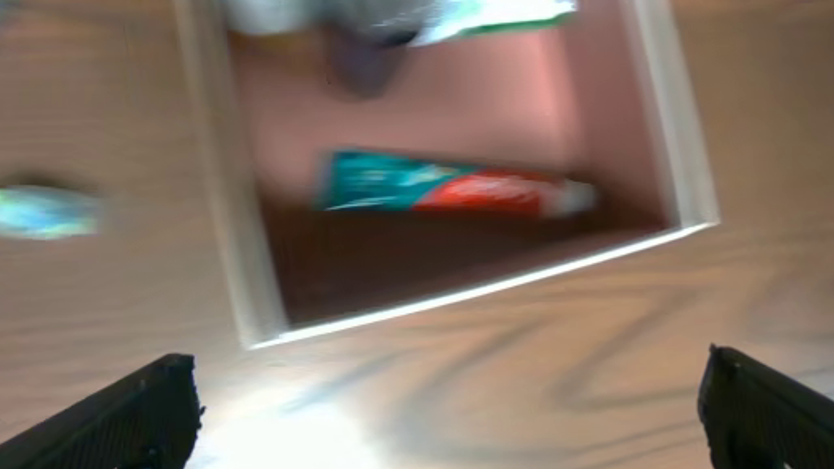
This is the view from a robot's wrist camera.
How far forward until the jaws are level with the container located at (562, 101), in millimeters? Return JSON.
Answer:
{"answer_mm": 237}
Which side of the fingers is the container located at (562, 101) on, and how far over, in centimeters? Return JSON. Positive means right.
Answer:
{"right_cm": 7.4}
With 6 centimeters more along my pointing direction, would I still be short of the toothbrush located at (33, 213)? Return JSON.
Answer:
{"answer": true}
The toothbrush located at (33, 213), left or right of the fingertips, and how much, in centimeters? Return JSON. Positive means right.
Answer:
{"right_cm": -18.9}
